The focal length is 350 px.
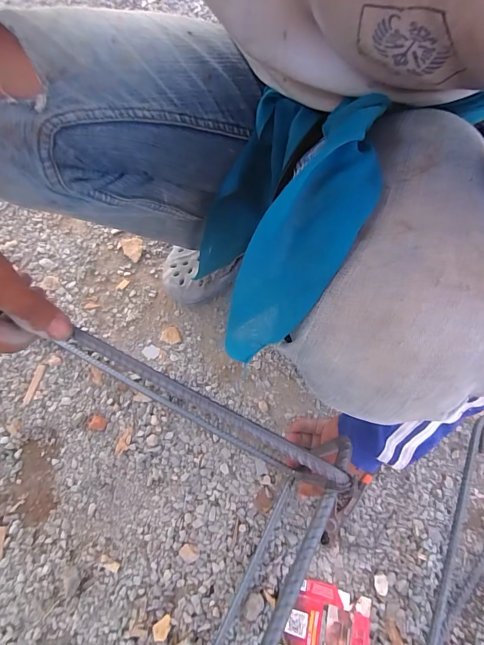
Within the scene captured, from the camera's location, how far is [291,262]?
0.582ft

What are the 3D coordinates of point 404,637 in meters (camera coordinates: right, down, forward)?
(0.195, 0.377, 0.422)

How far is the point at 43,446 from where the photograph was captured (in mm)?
504

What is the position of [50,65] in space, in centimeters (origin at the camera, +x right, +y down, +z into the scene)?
(-13.9, -18.6, 25.6)

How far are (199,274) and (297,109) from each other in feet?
0.812

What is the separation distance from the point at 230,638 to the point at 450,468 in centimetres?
36.5

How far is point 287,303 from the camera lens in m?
0.181

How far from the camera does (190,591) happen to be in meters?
0.443

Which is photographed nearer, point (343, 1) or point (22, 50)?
point (343, 1)

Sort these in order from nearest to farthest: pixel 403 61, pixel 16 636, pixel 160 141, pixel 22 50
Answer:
pixel 403 61, pixel 22 50, pixel 160 141, pixel 16 636

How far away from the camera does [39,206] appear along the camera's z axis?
33.2 centimetres

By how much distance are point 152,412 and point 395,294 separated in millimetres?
434

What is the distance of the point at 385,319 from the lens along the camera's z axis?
157mm

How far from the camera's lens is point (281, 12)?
0.784ft

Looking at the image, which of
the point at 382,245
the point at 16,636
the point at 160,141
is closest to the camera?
the point at 382,245

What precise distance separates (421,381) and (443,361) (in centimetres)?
1.5

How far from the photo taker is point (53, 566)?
17.68 inches

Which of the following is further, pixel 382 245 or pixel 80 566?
pixel 80 566

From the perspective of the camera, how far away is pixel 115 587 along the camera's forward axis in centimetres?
44.2

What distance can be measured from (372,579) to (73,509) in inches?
15.82

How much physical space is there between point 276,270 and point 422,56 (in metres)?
0.147

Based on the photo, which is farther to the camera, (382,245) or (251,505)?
(251,505)

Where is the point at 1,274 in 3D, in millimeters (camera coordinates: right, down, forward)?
(-159, -32, 233)
